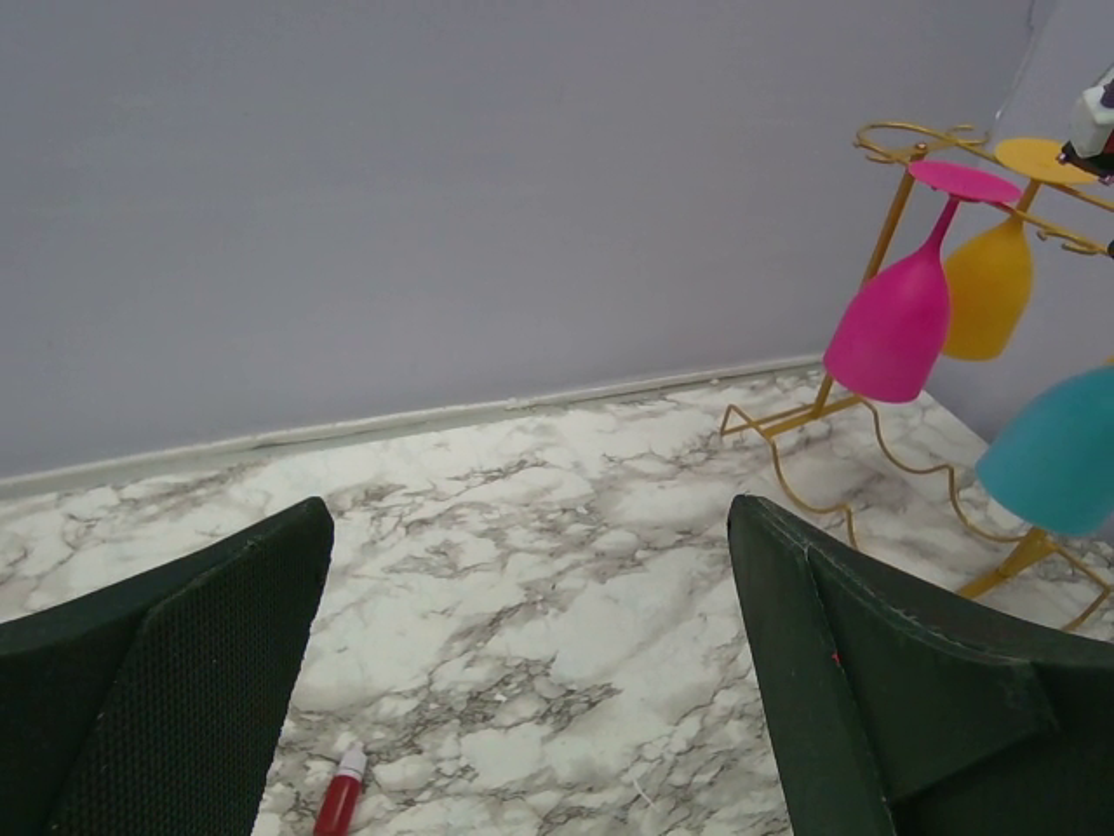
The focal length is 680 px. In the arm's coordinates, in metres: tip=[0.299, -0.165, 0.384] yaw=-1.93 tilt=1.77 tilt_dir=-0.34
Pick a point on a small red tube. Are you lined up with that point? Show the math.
Small red tube: at (340, 803)
Spot straight below the gripper: below the picture
Error right in the picture ≈ -0.093 m
Error up in the picture ≈ 0.079 m
Picture right, in the arm's axes = (cos(yaw), sin(yaw)) = (cos(-1.93), sin(-1.93)) = (-0.352, -0.936)
Picture up, in the arm's axes = (-sin(yaw), cos(yaw)) = (0.936, -0.352)
Move = error right · picture right + error up · picture up = -0.093 · (-0.352, -0.936) + 0.079 · (0.936, -0.352) = (0.107, 0.059) m
New position = tip + move = (0.299, -0.165) + (0.107, 0.059) = (0.406, -0.106) m
Distance to move = √(0.107² + 0.059²) = 0.122 m
Lined up (within 0.02 m)? 0.122 ≥ 0.02, so no
